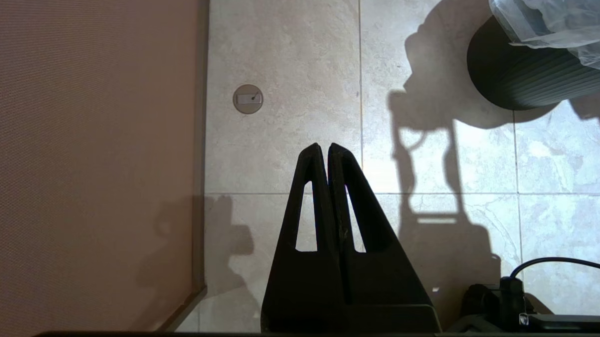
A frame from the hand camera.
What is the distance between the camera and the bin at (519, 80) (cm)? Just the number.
54.7
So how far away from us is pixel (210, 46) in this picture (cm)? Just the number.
64.1
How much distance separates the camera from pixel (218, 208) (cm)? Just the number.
61.4
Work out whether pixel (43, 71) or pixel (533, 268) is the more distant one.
pixel (533, 268)
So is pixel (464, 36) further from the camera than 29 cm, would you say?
yes
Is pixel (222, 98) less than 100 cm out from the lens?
yes
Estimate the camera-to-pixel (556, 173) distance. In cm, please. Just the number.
64.6
